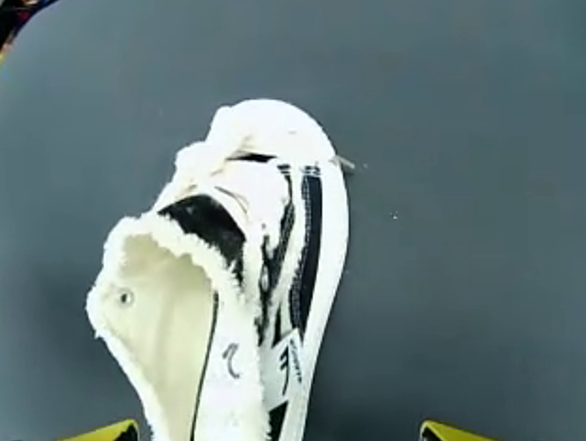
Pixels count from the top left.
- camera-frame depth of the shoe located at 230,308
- 0.144m
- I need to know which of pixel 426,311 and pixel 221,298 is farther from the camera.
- pixel 426,311
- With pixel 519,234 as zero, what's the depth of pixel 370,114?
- 0.058m
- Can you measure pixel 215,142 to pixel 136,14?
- 0.357m
